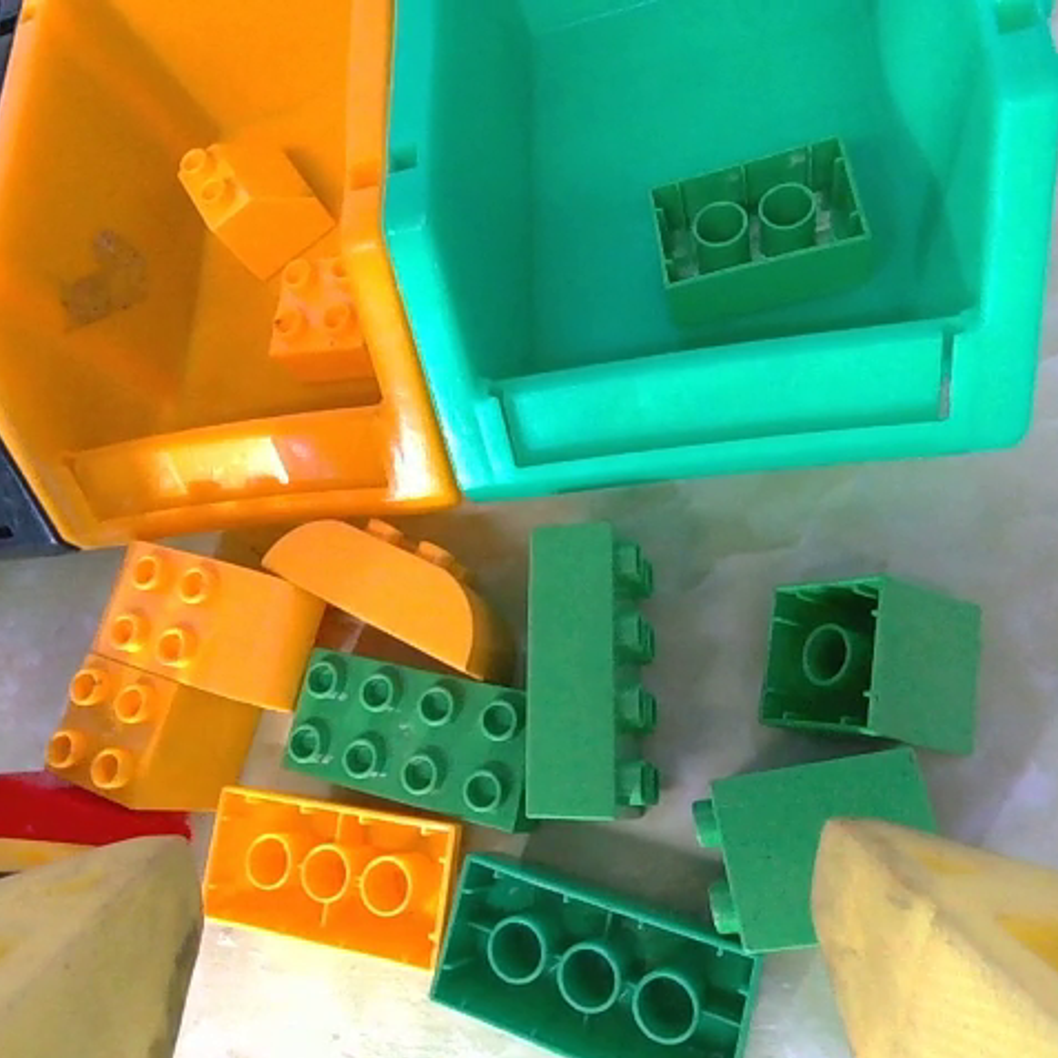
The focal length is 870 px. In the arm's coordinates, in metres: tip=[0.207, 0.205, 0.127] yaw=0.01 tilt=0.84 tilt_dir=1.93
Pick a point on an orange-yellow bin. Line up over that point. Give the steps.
Orange-yellow bin: pixel (242, 464)
Where the gripper would land: (690, 849)
Offset right in the picture ~ -0.097 m
Offset up in the picture ~ 0.094 m
Picture right, in the arm's axes = (cos(yaw), sin(yaw)) = (cos(0.01), sin(0.01)) = (1.000, 0.010)
Picture up, in the arm's axes = (-sin(yaw), cos(yaw)) = (-0.010, 1.000)
Move = offset right * picture right + offset up * picture up = -0.097 * (1.000, 0.010) + 0.094 * (-0.010, 1.000) = (-0.098, 0.093) m
Target = tip + move = (0.207, 0.205) + (-0.098, 0.093) = (0.109, 0.298) m
Length of the move = sqrt((-0.098)**2 + 0.093**2) = 0.135 m
Lined up before the move (within 0.02 m)? 0.135 >= 0.02, so no
